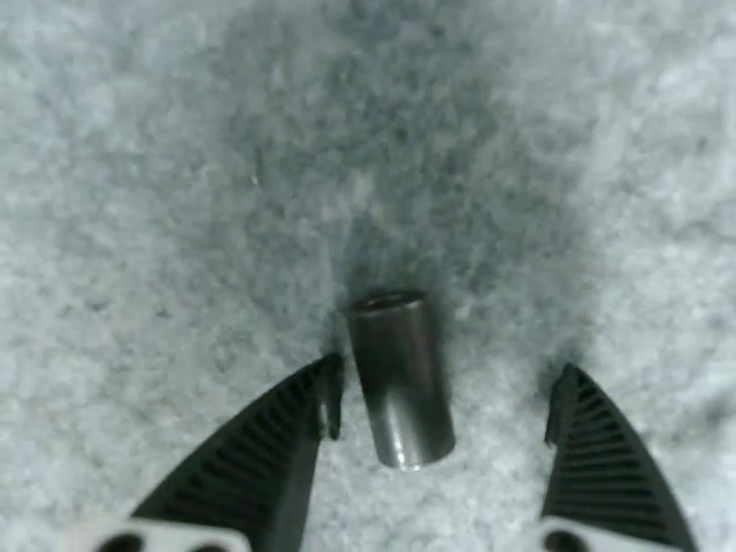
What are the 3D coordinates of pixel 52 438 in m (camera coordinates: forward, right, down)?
(0.119, -0.075, 0.037)

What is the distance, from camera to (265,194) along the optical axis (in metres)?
0.111

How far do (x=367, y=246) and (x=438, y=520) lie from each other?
6.9 centimetres

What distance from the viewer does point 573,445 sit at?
0.097 meters

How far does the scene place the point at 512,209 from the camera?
114mm

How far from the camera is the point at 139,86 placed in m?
0.106

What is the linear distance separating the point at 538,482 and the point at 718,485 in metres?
0.046

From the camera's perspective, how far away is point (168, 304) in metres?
0.115

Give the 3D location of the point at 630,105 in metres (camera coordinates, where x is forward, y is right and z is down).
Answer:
(0.112, 0.054, -0.037)

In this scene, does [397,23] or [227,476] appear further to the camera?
[397,23]

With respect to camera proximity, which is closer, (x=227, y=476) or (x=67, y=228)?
(x=227, y=476)

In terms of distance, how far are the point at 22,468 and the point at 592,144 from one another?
14.9 centimetres

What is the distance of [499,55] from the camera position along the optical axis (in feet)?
0.357

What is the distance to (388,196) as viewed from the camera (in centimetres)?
11.3

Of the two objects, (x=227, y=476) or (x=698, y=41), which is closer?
(x=227, y=476)

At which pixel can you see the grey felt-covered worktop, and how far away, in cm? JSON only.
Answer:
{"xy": [173, 173], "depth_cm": 11.0}

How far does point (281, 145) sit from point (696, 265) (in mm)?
97

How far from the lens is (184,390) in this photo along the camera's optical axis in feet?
0.388
